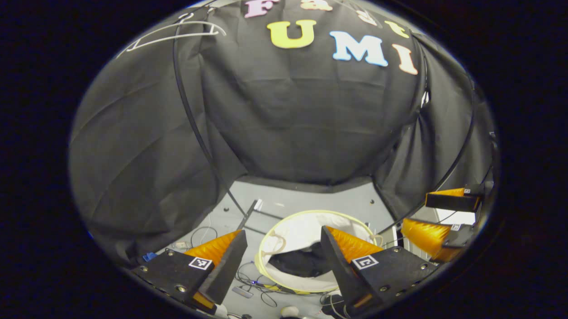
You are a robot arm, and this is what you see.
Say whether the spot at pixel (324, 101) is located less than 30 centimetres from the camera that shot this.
no
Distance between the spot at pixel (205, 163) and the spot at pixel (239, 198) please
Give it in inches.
approx. 19.4 inches
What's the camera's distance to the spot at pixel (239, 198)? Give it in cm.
approx. 123.8 centimetres
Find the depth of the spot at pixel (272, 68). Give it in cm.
approx. 70.7 centimetres
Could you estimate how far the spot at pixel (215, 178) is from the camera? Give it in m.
approx. 1.109 metres
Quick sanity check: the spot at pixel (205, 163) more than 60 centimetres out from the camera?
yes
